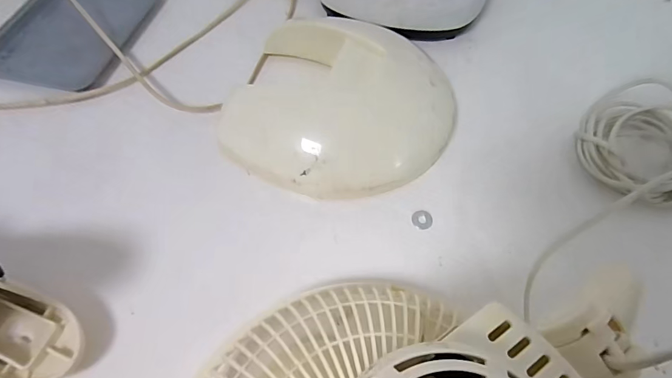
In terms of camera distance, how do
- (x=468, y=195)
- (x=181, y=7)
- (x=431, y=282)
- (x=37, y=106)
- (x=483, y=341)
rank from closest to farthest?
(x=483, y=341), (x=431, y=282), (x=468, y=195), (x=37, y=106), (x=181, y=7)

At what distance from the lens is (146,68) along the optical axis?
15.23 inches

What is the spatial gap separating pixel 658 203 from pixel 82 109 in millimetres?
490

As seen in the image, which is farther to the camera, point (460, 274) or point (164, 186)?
point (164, 186)

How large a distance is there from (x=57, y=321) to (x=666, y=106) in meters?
0.475

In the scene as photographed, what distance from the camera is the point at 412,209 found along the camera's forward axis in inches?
12.21

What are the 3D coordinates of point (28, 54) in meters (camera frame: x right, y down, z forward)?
(-0.307, -0.134, 0.394)

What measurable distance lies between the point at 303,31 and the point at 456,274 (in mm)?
245

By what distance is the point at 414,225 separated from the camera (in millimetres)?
305

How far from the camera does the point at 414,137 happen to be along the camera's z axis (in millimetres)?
309

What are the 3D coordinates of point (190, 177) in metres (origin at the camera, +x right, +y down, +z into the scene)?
(-0.121, -0.010, 0.328)

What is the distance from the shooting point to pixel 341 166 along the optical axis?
0.981ft

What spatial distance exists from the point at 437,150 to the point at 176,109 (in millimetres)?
234

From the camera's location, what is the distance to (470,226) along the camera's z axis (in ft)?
0.986

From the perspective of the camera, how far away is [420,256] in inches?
11.53

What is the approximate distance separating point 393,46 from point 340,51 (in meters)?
0.047

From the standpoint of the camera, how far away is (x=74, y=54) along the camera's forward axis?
15.46 inches

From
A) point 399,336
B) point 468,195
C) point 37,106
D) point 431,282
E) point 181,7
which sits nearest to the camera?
point 399,336

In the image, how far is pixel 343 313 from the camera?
0.219 meters

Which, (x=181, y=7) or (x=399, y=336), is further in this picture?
(x=181, y=7)

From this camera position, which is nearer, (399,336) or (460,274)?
(399,336)

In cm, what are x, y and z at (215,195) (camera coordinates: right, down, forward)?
(-9.9, 0.6, 32.2)

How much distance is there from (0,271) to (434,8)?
1.339ft
